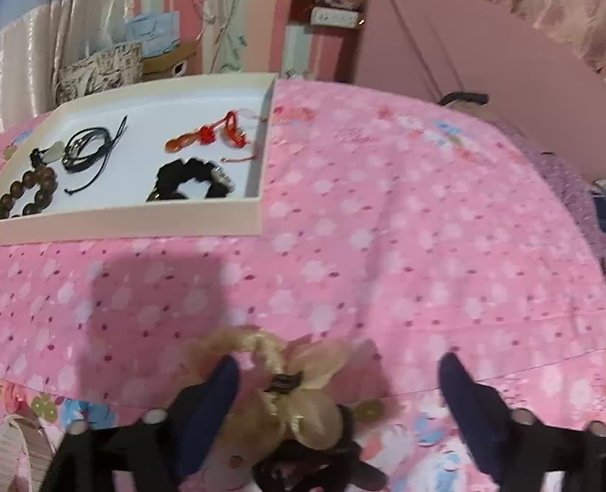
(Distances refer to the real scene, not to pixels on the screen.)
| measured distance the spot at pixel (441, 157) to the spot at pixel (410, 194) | 8.7 cm |
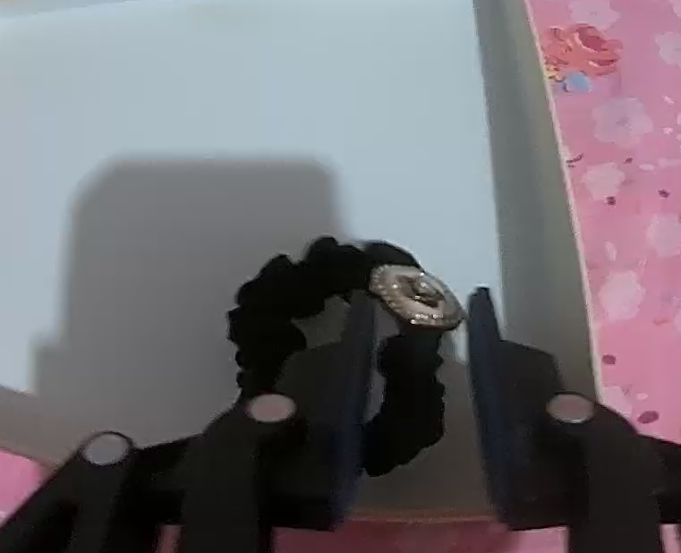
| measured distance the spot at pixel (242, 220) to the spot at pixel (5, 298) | 9.6 cm |
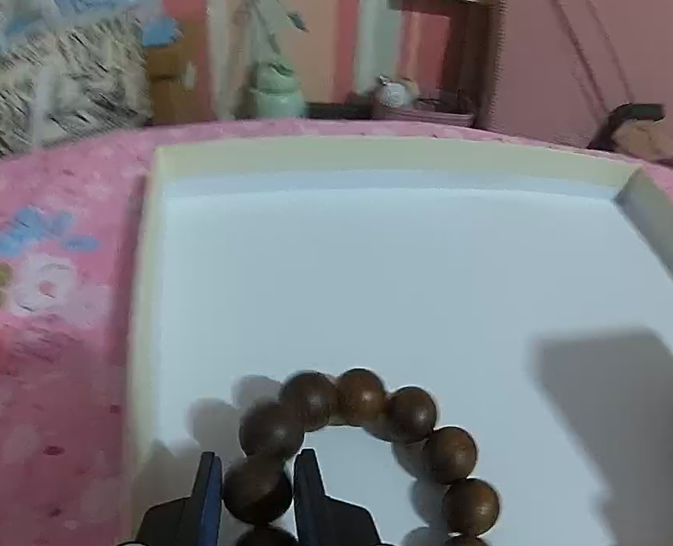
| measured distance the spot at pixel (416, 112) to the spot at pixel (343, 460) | 86.8 cm |
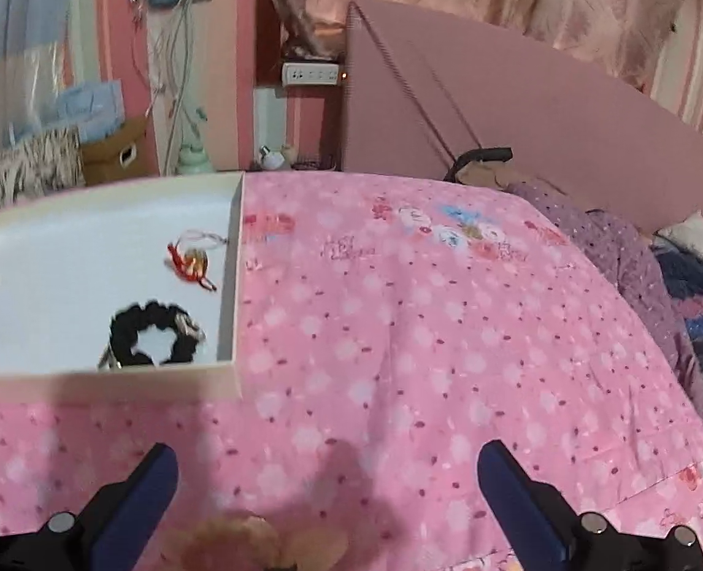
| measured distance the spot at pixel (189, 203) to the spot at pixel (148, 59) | 78.1 cm |
